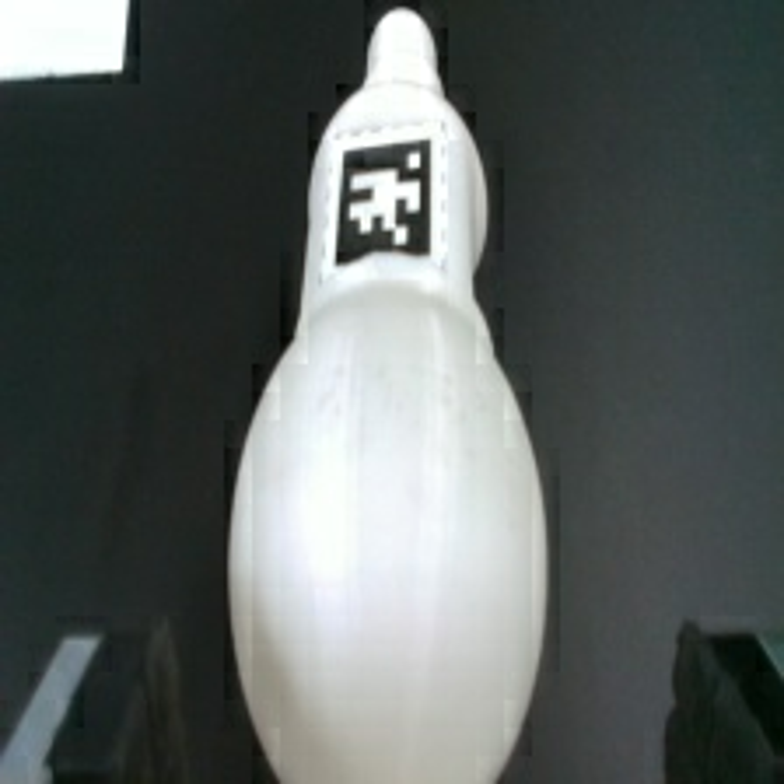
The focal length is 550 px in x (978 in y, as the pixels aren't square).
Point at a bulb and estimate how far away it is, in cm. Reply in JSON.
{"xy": [386, 558], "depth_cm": 8.1}
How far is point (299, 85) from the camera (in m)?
0.18
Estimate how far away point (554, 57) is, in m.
0.19
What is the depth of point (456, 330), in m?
0.10
